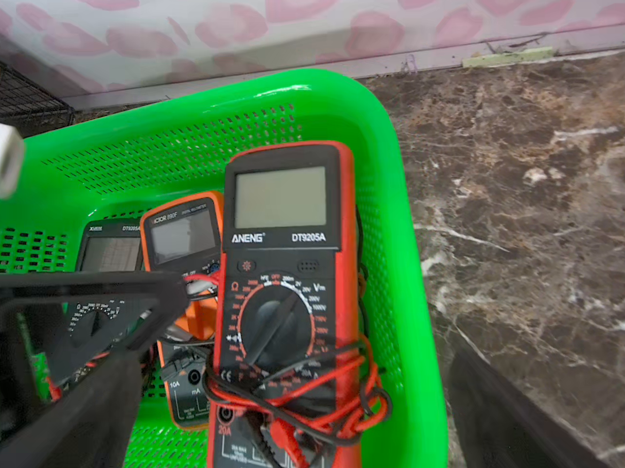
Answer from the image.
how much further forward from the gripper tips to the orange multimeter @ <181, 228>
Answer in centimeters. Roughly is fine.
Approx. 15 centimeters
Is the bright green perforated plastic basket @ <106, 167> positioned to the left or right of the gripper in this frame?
Left
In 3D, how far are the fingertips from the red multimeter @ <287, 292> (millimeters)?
Approx. 95 millimeters
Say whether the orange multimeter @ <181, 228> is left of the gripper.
Yes
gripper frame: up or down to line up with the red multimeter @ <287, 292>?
Down
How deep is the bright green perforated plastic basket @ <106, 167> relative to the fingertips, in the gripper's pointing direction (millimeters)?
Approx. 222 millimeters
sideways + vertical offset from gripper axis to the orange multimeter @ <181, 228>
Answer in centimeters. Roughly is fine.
9 centimeters to the left and 5 centimeters down
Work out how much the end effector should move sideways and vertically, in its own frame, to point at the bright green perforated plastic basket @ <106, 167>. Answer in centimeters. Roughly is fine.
18 centimeters to the left and 4 centimeters down
